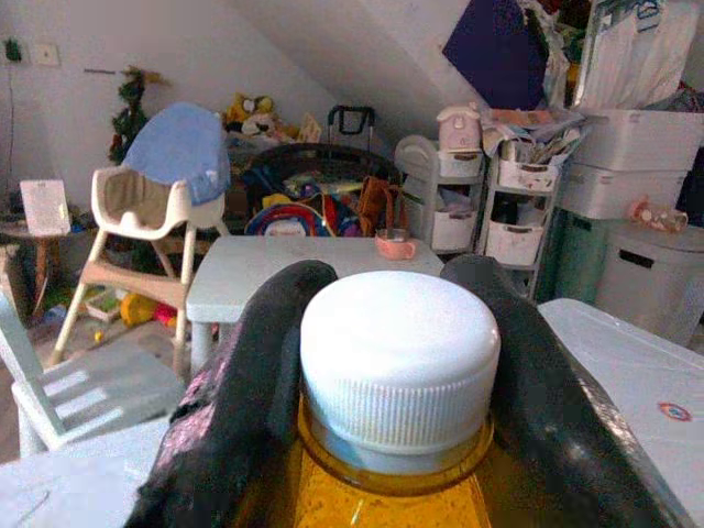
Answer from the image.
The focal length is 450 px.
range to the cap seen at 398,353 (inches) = 2
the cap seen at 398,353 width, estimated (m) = 0.03
